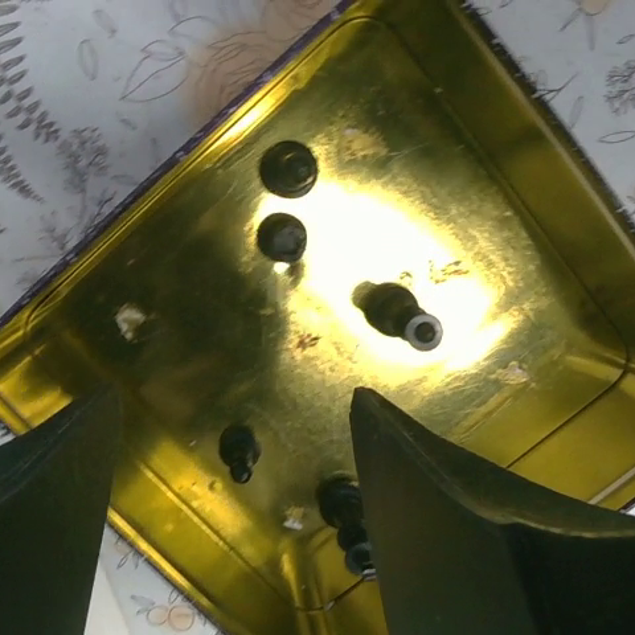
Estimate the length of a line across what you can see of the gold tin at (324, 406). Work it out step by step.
Physical span ≈ 17.2 cm
Opposite edges: (154, 562), (588, 165)
Apparent span = √((588 - 154)² + (562 - 165)²) = 588 px
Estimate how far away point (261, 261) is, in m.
0.204
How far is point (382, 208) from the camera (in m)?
0.201
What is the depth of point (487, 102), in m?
0.169
